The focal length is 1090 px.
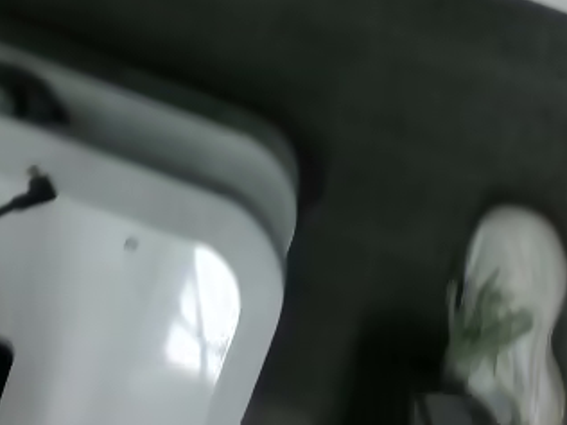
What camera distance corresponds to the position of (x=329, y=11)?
0.407 metres

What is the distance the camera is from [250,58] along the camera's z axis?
0.414m

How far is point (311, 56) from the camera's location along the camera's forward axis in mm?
414

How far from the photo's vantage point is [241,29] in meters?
0.409
